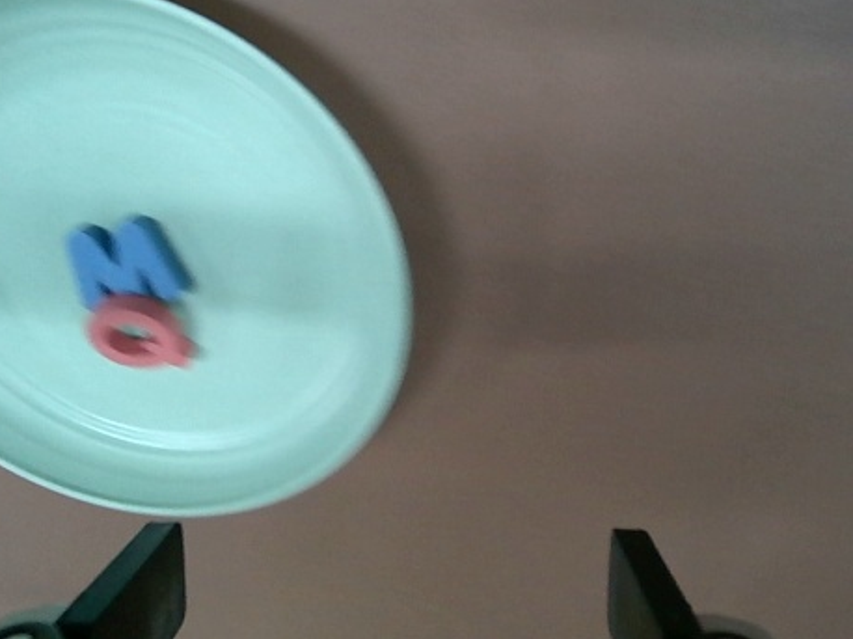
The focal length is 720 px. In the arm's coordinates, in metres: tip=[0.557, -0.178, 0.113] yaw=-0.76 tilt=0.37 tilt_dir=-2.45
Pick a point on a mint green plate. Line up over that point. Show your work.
Mint green plate: at (21, 110)
Where the gripper would land: (429, 316)
Offset right in the picture ≈ -0.133 m
Offset up in the picture ≈ 0.079 m
Picture right, in the arm's axes = (cos(yaw), sin(yaw)) = (cos(-0.76), sin(-0.76)) = (0.725, -0.689)
Picture up, in the arm's axes = (-sin(yaw), cos(yaw)) = (0.689, 0.725)
Move = offset right * picture right + offset up * picture up = -0.133 * (0.725, -0.689) + 0.079 * (0.689, 0.725) = (-0.042, 0.149) m
New position = tip + move = (0.557, -0.178) + (-0.042, 0.149) = (0.515, -0.029) m
Distance to move = sqrt((-0.042)^2 + 0.149^2) = 0.155 m
Lined up already (within 0.02 m)? 0.155 >= 0.02, so no
